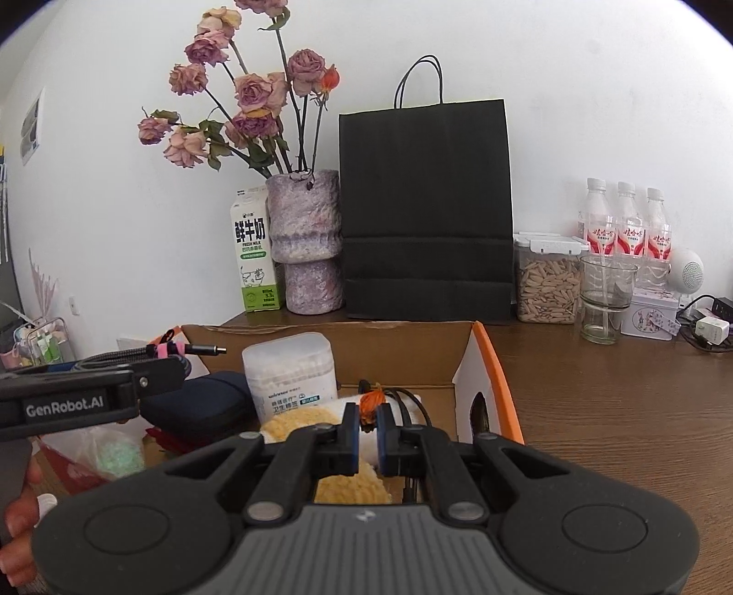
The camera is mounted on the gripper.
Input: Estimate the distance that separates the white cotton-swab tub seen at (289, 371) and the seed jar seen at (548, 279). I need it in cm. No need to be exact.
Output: 39 cm
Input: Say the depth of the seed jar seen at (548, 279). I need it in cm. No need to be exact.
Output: 44 cm
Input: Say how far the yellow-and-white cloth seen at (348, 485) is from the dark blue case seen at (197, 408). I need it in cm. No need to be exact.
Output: 13 cm
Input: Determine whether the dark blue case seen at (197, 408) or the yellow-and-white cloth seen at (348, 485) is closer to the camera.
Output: the yellow-and-white cloth
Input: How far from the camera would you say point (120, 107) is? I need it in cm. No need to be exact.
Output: 67 cm
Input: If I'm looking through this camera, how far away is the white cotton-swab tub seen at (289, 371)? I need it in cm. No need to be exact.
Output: 24 cm
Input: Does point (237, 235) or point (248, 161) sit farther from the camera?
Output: point (237, 235)
